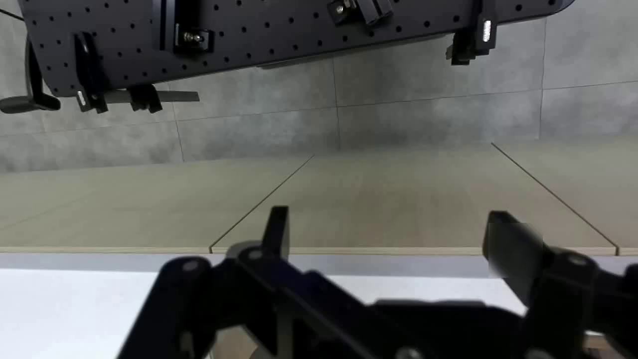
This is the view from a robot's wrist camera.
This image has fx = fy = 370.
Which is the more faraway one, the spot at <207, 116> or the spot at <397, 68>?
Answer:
The spot at <207, 116>.
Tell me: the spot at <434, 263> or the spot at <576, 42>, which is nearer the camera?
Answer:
The spot at <434, 263>.
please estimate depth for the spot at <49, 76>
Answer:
19.9 inches.
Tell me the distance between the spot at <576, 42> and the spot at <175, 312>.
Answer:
48.2 inches.
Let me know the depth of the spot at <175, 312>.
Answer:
3.5 inches.
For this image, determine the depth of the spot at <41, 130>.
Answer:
58.3 inches.
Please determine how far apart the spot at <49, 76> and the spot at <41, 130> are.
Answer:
48.7 inches.
